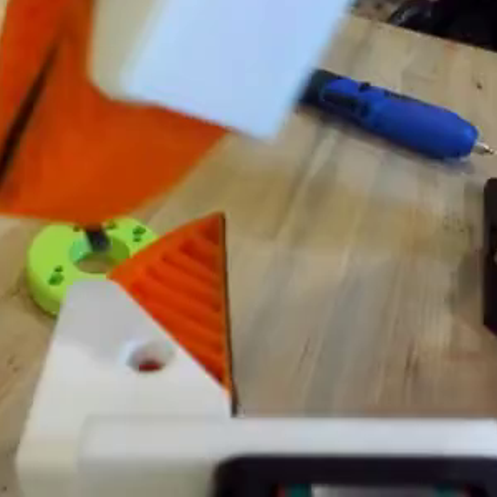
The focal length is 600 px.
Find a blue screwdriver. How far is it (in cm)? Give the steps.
Location: (418, 125)
Endpoints: (391, 140), (407, 99)
Span in the image = sqrt((407 - 391)^2 + (140 - 99)^2) = 44 px
Actual span ≈ 4.3 cm
Depth = focal length * actual span / span in the image = 600 * 4.3 / 44 = 58.6 cm
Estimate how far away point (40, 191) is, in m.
0.12
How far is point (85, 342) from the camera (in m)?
0.11
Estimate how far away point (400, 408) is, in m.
0.35
